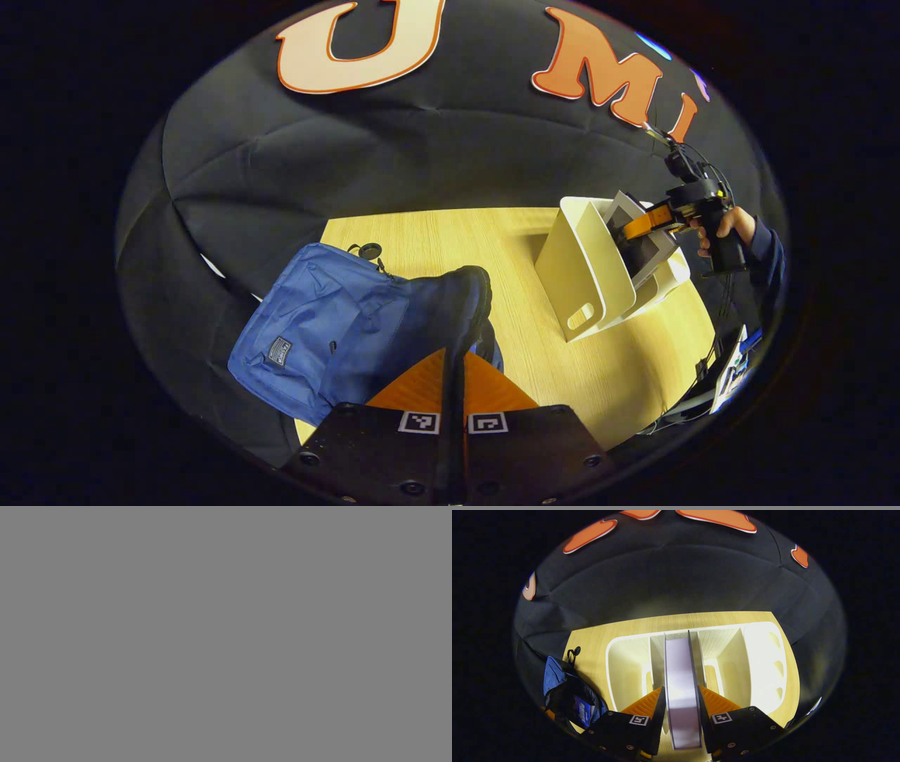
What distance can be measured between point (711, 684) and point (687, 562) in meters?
0.361

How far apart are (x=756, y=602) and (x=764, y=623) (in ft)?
0.752

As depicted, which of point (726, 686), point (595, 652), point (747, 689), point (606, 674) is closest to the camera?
point (747, 689)

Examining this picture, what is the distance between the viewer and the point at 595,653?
1.214ft

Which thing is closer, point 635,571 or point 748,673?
point 748,673

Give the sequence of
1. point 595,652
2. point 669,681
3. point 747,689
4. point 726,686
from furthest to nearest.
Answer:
point 595,652
point 726,686
point 747,689
point 669,681

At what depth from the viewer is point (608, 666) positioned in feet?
0.571

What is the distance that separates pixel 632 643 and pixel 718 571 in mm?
260

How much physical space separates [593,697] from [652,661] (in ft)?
1.031

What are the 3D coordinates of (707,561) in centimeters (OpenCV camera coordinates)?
(6.4, -18.5, 17.5)

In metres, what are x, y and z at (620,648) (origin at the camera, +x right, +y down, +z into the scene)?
(-0.113, 0.020, 0.201)

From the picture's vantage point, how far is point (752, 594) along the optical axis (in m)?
0.277

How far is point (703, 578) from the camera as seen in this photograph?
0.230 meters

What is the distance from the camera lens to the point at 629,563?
0.535 ft

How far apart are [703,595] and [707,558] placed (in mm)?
140

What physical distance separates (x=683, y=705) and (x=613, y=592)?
31.8 cm

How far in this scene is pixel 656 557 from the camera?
159 millimetres

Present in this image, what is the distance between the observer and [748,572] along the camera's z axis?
191 millimetres

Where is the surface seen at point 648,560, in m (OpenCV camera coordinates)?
(-0.058, -0.177, 0.166)

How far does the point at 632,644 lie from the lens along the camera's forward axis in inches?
7.83

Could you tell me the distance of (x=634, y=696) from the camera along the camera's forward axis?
24.8 centimetres

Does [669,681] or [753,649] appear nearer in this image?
[669,681]

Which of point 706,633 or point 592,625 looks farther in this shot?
point 592,625
